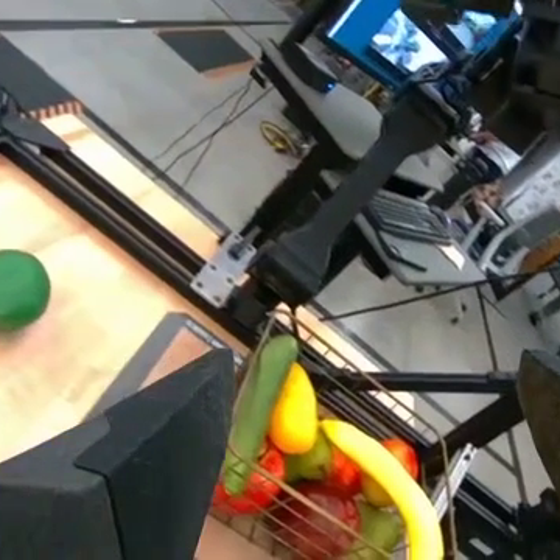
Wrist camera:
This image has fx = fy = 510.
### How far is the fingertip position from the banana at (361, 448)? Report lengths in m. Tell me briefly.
The fingertips are 0.434 meters from the banana at (361, 448).

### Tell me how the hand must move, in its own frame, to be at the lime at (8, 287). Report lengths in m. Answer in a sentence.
You'd move 0.292 meters to the left, 0.096 meters down and 0.312 meters forward.

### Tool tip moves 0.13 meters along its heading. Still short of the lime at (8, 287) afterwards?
yes

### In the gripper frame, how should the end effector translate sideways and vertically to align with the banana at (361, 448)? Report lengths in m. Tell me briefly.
Move 0.022 meters to the right and 0.279 meters down.

